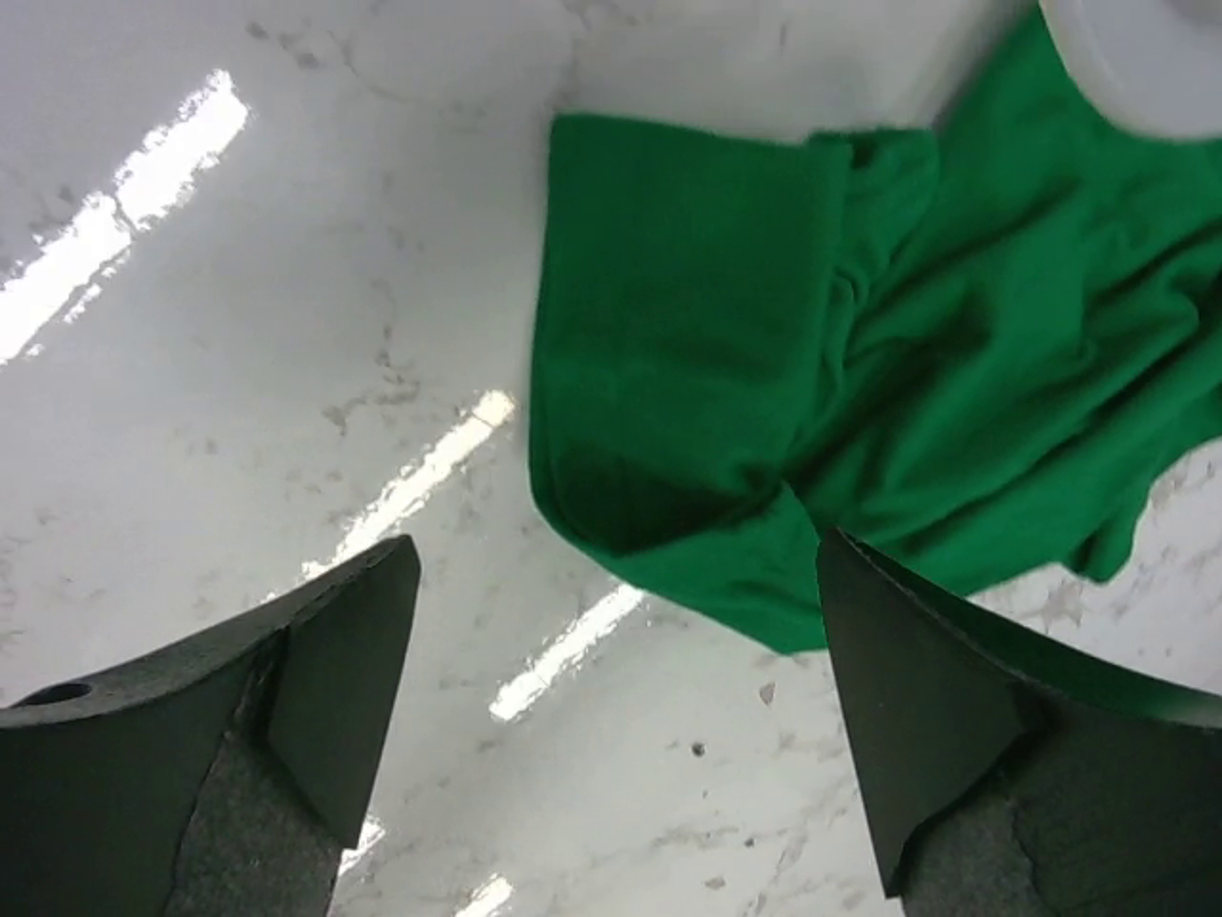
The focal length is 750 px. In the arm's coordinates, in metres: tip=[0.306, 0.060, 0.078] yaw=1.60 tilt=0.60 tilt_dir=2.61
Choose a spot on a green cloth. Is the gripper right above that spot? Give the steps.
Green cloth: at (940, 344)
Where the gripper would land: (539, 454)
Offset right in the image ≈ 0.106 m
Offset up in the image ≈ 0.027 m
Image right, in the arm's axes = (cos(yaw), sin(yaw)) = (cos(1.60), sin(1.60)) = (-0.029, 1.000)
Image up, in the arm's axes = (-sin(yaw), cos(yaw)) = (-1.000, -0.029)
Move = offset right * image right + offset up * image up = 0.106 * (-0.029, 1.000) + 0.027 * (-1.000, -0.029) = (-0.030, 0.105) m
Target = tip + move = (0.306, 0.060) + (-0.030, 0.105) = (0.276, 0.165) m
Length of the move = sqrt((-0.030)^2 + 0.105^2) = 0.109 m
Lined up (within 0.02 m)? 0.109 >= 0.02, so no
